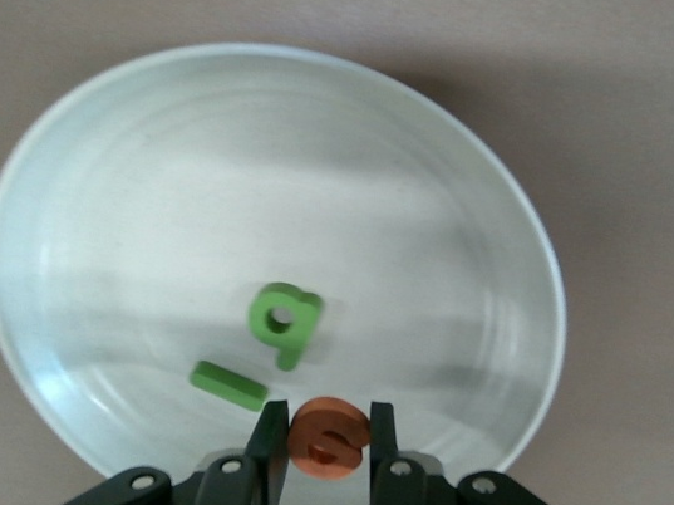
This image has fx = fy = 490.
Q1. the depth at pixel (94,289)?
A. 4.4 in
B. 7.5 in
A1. B.

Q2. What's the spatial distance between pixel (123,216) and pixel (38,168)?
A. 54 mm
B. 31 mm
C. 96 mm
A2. B.

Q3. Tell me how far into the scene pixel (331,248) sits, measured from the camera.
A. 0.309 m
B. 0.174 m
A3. B.

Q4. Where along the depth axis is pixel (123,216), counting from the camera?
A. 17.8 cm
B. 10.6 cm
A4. A.

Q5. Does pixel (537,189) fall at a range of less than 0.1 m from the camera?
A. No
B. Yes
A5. A.

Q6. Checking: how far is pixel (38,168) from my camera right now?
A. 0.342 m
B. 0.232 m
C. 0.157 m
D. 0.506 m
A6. C.

